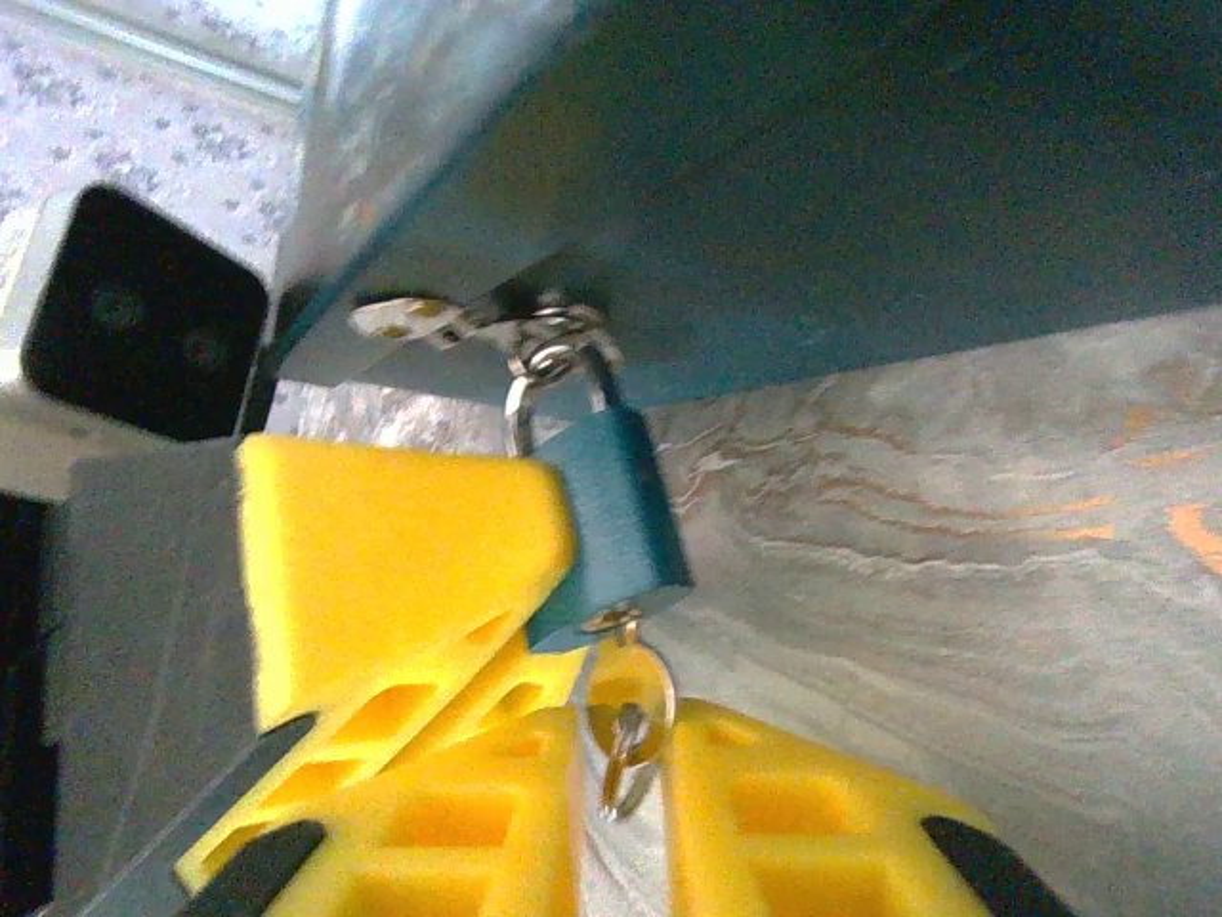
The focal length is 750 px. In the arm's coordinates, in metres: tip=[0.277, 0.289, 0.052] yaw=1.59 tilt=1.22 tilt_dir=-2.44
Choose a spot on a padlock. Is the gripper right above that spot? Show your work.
Padlock: pixel (631, 572)
Where the gripper would land: (622, 741)
Gap right in the image ≈ 0.013 m
Gap up in the image ≈ 0.019 m
Image right, in the arm's axes = (cos(yaw), sin(yaw)) = (cos(1.59), sin(1.59)) = (-0.019, 1.000)
Image up, in the arm's axes = (-sin(yaw), cos(yaw)) = (-1.000, -0.019)
Move = gap right × image right + gap up × image up = 0.013 × (-0.019, 1.000) + 0.019 × (-1.000, -0.019) = (-0.019, 0.013) m
Target = tip + move = (0.277, 0.289) + (-0.019, 0.013) = (0.258, 0.302) m
Length of the move = √((-0.019)² + 0.013²) = 0.023 m
Lined up (within 0.02 m)? 0.023 ≥ 0.02, so no
